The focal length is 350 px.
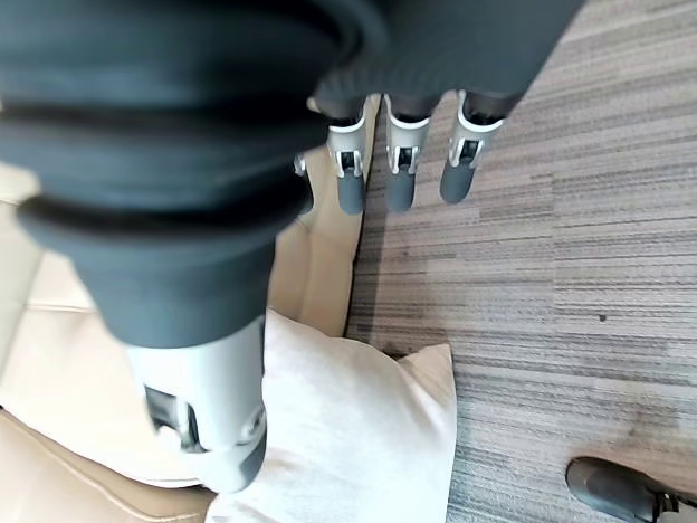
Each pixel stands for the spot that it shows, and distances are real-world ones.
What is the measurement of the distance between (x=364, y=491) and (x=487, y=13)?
0.476 metres

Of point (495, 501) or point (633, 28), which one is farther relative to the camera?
point (633, 28)

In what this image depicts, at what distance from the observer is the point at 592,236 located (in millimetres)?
623

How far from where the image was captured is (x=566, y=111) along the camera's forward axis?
28.09 inches

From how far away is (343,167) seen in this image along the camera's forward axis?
0.496ft

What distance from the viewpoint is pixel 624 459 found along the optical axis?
0.509 meters

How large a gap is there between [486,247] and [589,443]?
0.353 m

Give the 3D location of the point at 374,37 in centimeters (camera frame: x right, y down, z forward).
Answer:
(0.4, -3.9, 6.3)

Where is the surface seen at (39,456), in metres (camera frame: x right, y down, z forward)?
(-0.471, 0.297, 0.501)

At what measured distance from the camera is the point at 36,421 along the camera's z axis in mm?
536

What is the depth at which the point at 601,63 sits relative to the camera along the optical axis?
71.3 centimetres

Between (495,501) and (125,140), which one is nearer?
(125,140)

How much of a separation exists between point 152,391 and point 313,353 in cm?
37.8

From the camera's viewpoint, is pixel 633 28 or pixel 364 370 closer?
pixel 364 370

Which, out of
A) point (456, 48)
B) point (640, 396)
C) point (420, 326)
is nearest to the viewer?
point (456, 48)

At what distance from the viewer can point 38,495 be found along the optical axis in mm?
464

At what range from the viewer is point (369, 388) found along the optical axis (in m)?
0.456

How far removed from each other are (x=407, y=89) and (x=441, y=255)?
675 mm

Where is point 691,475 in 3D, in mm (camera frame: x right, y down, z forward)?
(460, 287, 469)

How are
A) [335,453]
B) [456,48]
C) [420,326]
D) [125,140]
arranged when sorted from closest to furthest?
1. [125,140]
2. [456,48]
3. [335,453]
4. [420,326]

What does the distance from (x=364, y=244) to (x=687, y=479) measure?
0.645 metres

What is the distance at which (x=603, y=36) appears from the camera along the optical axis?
0.727 m
